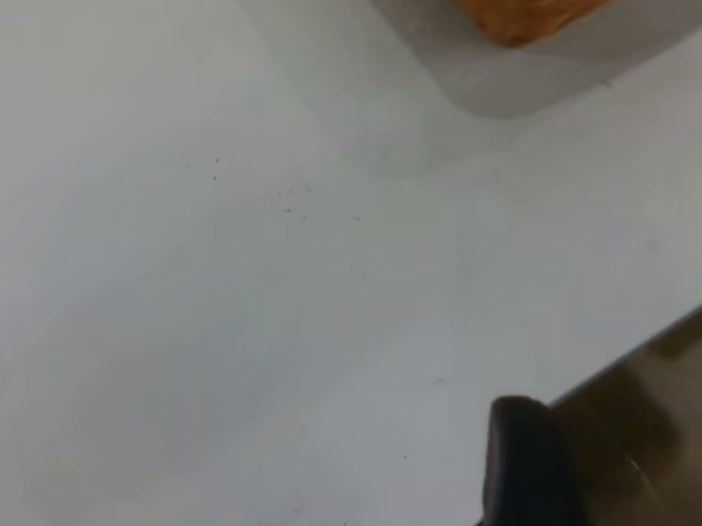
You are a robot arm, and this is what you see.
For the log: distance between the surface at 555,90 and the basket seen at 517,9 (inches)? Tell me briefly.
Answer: Around 3.0 inches, point to point.
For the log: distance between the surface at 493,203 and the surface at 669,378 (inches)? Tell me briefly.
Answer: Around 36.8 inches, point to point.
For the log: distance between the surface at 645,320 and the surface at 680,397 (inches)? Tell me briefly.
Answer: Around 36.4 inches, point to point.
